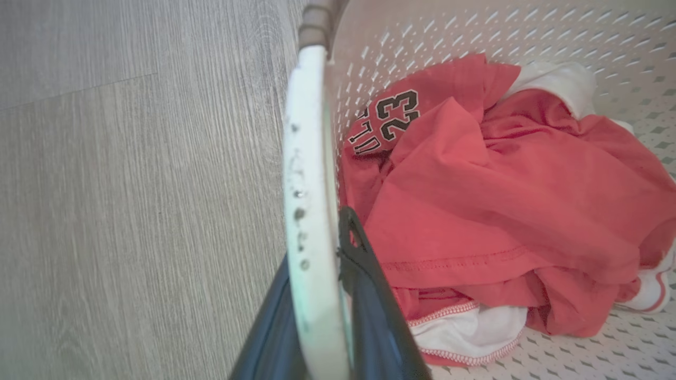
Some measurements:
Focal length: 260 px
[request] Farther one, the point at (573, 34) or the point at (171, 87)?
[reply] Between the point at (573, 34) and the point at (171, 87), the greater distance from the camera belongs to the point at (171, 87).
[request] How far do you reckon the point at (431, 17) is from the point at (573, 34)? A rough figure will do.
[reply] Measured in 3D, the distance from the point at (431, 17) to the point at (573, 34) is 11 cm.
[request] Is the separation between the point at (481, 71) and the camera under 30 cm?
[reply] yes
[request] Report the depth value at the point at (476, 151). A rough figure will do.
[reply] Looking through the camera, the point at (476, 151) is about 14 cm away.
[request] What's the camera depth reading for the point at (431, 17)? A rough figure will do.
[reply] The point at (431, 17) sits 15 cm from the camera.
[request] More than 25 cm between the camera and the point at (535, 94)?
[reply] no
